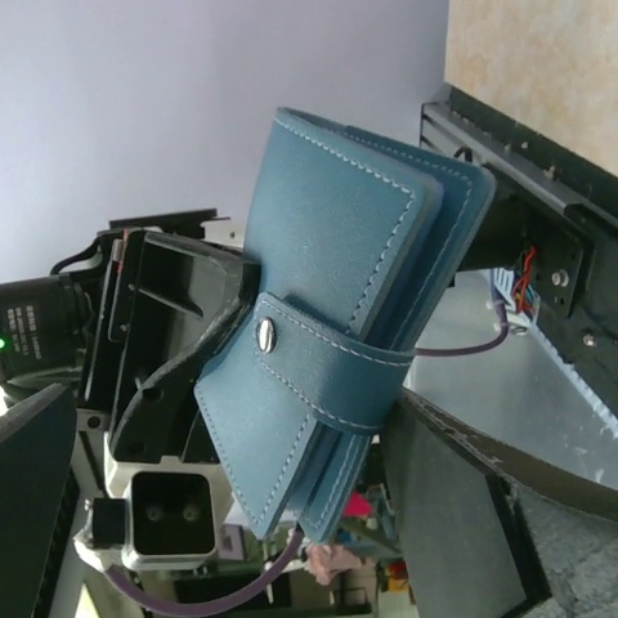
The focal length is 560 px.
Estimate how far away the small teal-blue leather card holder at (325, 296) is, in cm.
14.3
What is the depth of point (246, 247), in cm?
17.8
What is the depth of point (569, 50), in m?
0.412
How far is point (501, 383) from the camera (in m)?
0.593
